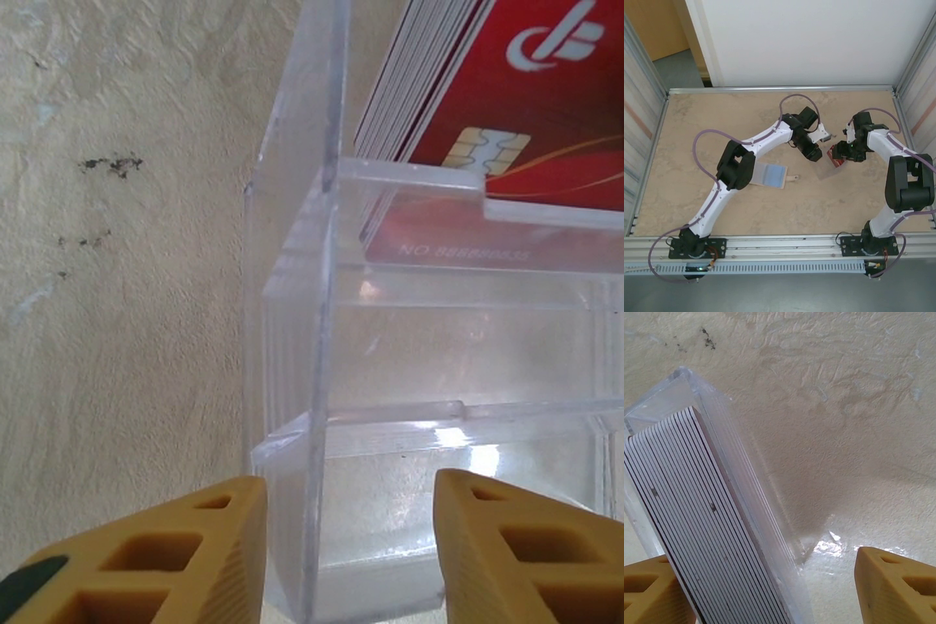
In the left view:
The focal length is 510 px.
Would you say the point at column 136, row 320 sits under 20 cm away from the camera? Write 1 for yes and 0 for no.
=> 1
Is the camera more than 3 cm away from the credit cards @ column 557, row 91? Write 1 for yes and 0 for no.
=> 1
Please tell me whether the point at column 95, row 40 or the point at column 429, row 198 is farther from the camera.
=> the point at column 95, row 40
Who's closer to the camera, the point at column 588, row 217 or the point at column 561, row 313?
=> the point at column 588, row 217
What's the camera's distance to the point at column 233, row 488, in cm?
=> 8.8 cm
So how far away from us is the point at column 416, row 304 in this picture, in cm?
=> 12.9 cm
Checking: how far is the point at column 429, row 198 from the credit cards @ column 557, row 91, in cm?
=> 2.4 cm
